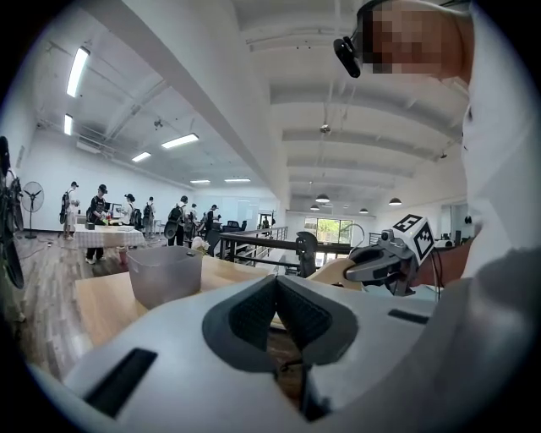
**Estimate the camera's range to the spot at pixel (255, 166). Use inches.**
85.4 in.

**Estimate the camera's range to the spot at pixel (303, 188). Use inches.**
242.5 in.

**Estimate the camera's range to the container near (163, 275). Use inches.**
16.3 in.

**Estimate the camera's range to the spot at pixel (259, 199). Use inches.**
223.4 in.

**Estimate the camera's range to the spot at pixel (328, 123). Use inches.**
104.0 in.

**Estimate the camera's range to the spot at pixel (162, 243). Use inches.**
138.5 in.

